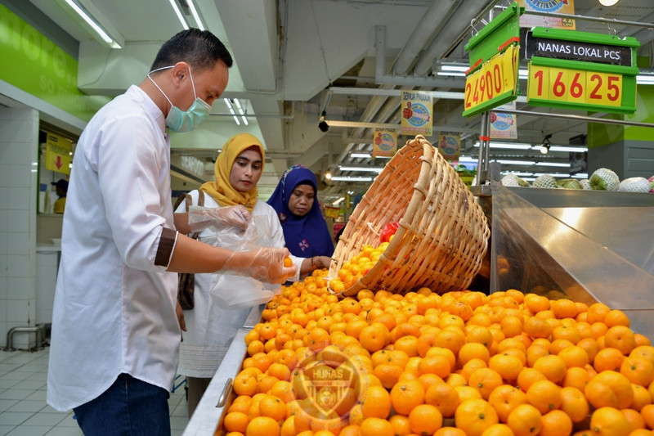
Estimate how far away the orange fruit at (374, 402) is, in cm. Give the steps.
Opposite edges: (376, 385), (377, 417)
Real size ≈ 7.2 cm
Size in pixels = √((377 − 376)² + (417 − 385)²) = 32 px
Focal length ≈ 430 px
Depth = focal length × real size / size in pixels = 430 × 7.2 / 32 = 96.8 cm
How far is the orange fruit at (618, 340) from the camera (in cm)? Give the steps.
Opposite edges: (604, 340), (635, 340)
Real size ≈ 8.3 cm
Size in pixels = 635 − 604 = 31 px
Depth = focal length × real size / size in pixels = 430 × 8.3 / 31 = 115.1 cm
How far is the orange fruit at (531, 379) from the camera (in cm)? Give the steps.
Opposite edges: (518, 387), (542, 373)
Real size ≈ 6.3 cm
Size in pixels = √((542 − 518)² + (387 − 373)²) = 28 px
Depth = focal length × real size / size in pixels = 430 × 6.3 / 28 = 96.8 cm
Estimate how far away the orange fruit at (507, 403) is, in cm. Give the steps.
Opposite edges: (498, 418), (524, 393)
Real size ≈ 7.7 cm
Size in pixels = √((524 − 498)² + (418 − 393)²) = 36 px
Depth = focal length × real size / size in pixels = 430 × 7.7 / 36 = 92.0 cm
